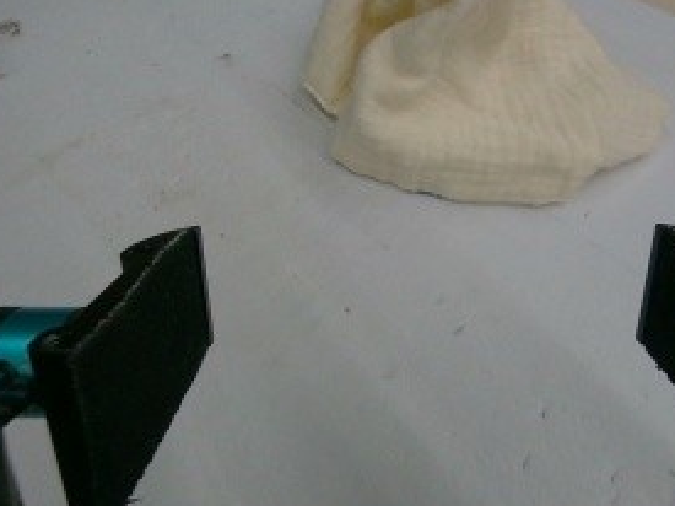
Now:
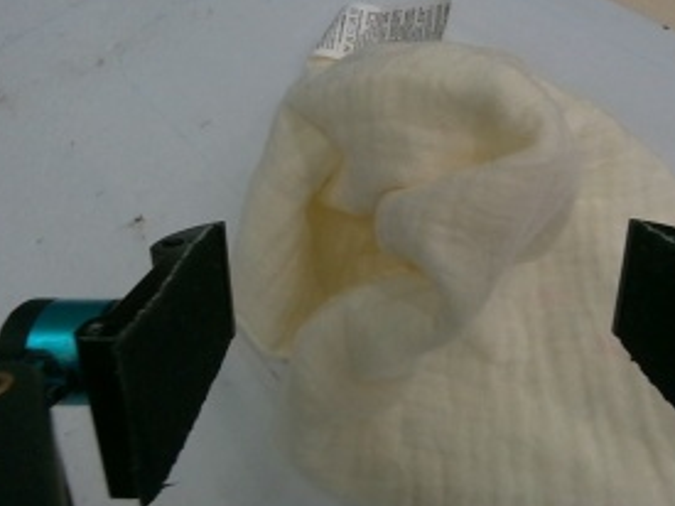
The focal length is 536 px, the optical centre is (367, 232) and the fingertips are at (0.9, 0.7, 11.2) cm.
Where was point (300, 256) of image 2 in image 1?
[355, 40]
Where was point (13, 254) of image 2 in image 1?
[134, 71]
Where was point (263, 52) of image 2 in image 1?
out of view
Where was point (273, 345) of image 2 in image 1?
[331, 101]
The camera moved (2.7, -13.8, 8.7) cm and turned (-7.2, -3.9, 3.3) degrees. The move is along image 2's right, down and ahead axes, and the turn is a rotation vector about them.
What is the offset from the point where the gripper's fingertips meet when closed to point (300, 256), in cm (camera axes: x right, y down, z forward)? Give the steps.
Match in image 1: (355, 40)
Lens distortion: small
Corrected for the turn = (355, 40) rotated by (7.2, 3.9, -3.3) degrees = (378, -40)
Parallax in y = -40 - 256 = -296 px
Pixels from centre = -40 - 232 = -272 px
Depth = (focal length * move down - pixels from centre * move ahead) / parallax = (536 * (-13.8) - (-272) * 8.7) / (-296) = (-7396.8 - (-2366.4)) / (-296) = -5030.4 / (-296) = 17.0 cm
Right of the camera = (x - centre x) * depth / focal length = (300 - 367) * 17.0 / 536 = -2.1 cm
Down from the camera = (y - centre y) * depth / focal length = (256 - 232) * 17.0 / 536 = 0.8 cm
From the fingertips = (right, down, depth) - fingertips = (-2.1, 0.8, 17.0) - (0.9, 0.7, 11.2) = (-3.0, 0.1, 5.8) cm
Between the fingers? no
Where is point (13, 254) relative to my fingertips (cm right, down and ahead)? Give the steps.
Match in image 1: (134, 71)
Lens distortion: small
Corrected for the turn = (134, 71) rotated by (7.2, 3.9, -3.3) degrees = (156, 13)
Parallax in y = 13 - 254 = -241 px
Pixels from centre = 13 - 232 = -219 px
Depth = (focal length * move down - pixels from centre * move ahead) / parallax = (536 * (-13.8) - (-219) * 8.7) / (-241) = (-7396.8 - (-1905.3)) / (-241) = -5491.5 / (-241) = 22.8 cm
Right of the camera = (x - centre x) * depth / focal length = (13 - 367) * 22.8 / 536 = -15.1 cm
Down from the camera = (y - centre y) * depth / focal length = (254 - 232) * 22.8 / 536 = 0.9 cm
From the fingertips = (right, down, depth) - fingertips = (-15.1, 0.9, 22.8) - (0.9, 0.7, 11.2) = (-16.0, 0.2, 11.6) cm
Between the fingers? no
